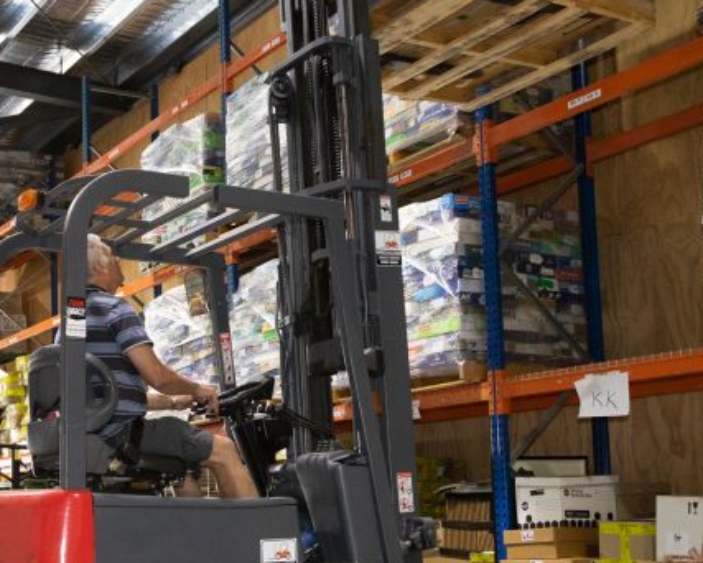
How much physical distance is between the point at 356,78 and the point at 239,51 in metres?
6.21

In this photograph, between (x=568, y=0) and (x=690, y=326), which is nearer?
(x=568, y=0)

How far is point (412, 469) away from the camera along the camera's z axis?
5.01 meters

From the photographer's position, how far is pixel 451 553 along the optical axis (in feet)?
24.4

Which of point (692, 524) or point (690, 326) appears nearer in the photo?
point (692, 524)

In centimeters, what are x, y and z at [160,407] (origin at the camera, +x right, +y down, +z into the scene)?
(-77, 51, 502)

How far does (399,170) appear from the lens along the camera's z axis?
25.1 feet

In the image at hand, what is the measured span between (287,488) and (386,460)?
0.41 metres

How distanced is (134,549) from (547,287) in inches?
146

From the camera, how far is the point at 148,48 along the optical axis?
482 inches

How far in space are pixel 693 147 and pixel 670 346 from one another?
1142 mm

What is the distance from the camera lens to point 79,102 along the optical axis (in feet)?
40.5

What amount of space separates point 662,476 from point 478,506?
1.08 metres

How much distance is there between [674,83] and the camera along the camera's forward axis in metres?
7.17

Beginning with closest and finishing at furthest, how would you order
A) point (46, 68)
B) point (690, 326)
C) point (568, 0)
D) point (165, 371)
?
1. point (165, 371)
2. point (568, 0)
3. point (690, 326)
4. point (46, 68)

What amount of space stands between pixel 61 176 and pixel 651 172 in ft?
29.0

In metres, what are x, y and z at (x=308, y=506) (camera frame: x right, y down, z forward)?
(-0.17, 0.87, 4.81)

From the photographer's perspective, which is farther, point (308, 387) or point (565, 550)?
point (565, 550)

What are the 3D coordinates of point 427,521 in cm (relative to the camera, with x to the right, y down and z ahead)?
(30, 96, 495)

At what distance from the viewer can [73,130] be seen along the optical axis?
14439mm

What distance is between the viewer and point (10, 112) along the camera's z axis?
45.0 ft

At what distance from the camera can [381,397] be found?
5.04m

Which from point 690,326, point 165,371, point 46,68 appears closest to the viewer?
point 165,371
